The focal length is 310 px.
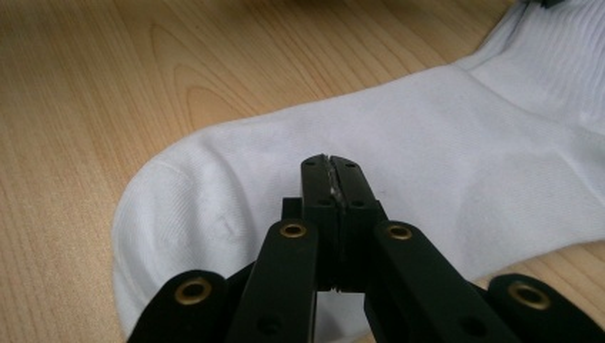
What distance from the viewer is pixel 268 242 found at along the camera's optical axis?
0.221 feet

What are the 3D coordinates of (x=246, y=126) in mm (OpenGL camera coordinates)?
(-23, 18, -129)

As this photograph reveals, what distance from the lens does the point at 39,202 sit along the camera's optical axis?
0.364 ft

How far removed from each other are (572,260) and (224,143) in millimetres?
136

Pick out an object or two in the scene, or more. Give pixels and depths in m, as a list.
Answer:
- sock (400,143): 0.129 m

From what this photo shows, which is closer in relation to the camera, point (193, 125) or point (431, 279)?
point (431, 279)

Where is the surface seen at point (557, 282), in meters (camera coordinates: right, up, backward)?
(0.089, -0.039, -0.107)

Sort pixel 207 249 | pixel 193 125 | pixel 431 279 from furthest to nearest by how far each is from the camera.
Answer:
pixel 193 125 > pixel 207 249 > pixel 431 279

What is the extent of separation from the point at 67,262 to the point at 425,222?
0.12 meters

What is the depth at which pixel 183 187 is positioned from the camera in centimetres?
11.5

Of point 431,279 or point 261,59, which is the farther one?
point 261,59

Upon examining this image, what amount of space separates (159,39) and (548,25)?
0.655 ft

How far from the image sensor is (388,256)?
65 millimetres

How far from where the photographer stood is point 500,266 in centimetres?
10.9

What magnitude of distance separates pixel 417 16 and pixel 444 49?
2.6 cm

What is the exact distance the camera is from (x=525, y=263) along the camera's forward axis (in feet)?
0.36

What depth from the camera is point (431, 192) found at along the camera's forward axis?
12.0cm

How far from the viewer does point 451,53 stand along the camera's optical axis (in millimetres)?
154
